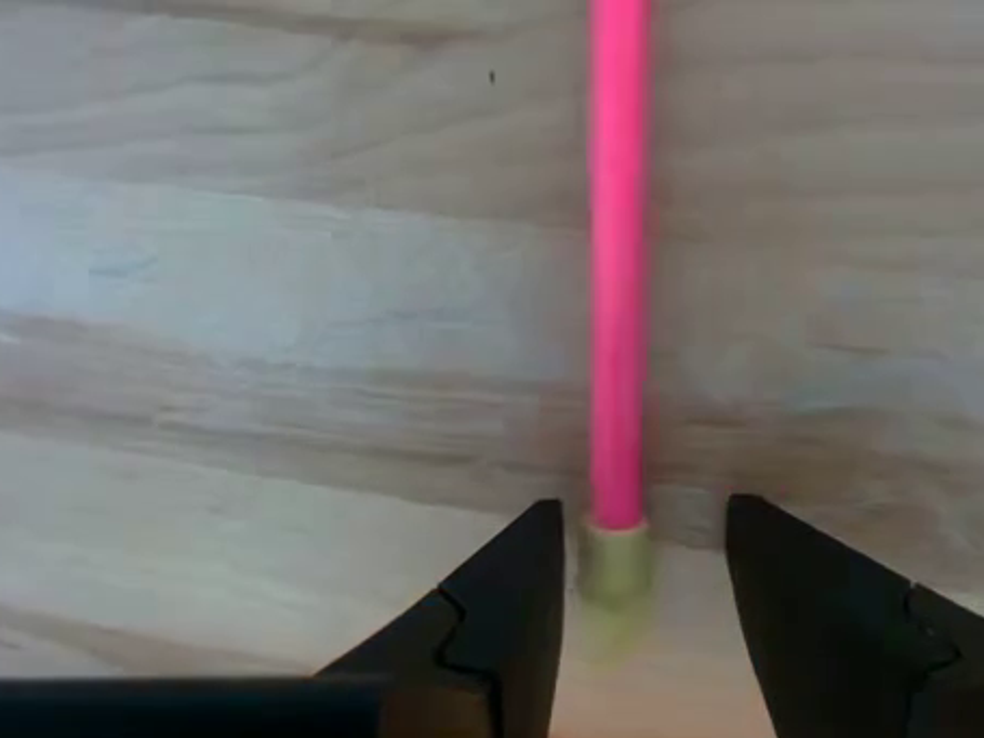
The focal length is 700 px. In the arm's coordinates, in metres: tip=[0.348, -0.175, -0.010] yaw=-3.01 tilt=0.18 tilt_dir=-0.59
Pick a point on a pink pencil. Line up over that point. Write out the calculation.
Pink pencil: at (617, 260)
Where the gripper would land: (643, 519)
Gap right in the image ≈ -0.004 m
Gap up in the image ≈ 0.041 m
Image right, in the arm's axes = (cos(yaw), sin(yaw)) = (cos(-3.01), sin(-3.01)) = (-0.991, -0.131)
Image up, in the arm's axes = (-sin(yaw), cos(yaw)) = (0.131, -0.991)
Move = gap right · image right + gap up · image up = -0.004 · (-0.991, -0.131) + 0.041 · (0.131, -0.991) = (0.009, -0.040) m
New position = tip + move = (0.348, -0.175) + (0.009, -0.040) = (0.357, -0.215) m
Distance to move = √(0.009² + (-0.040)²) = 0.041 m
Lined up before moving (within 0.02 m)? 0.041 ≥ 0.02, so no
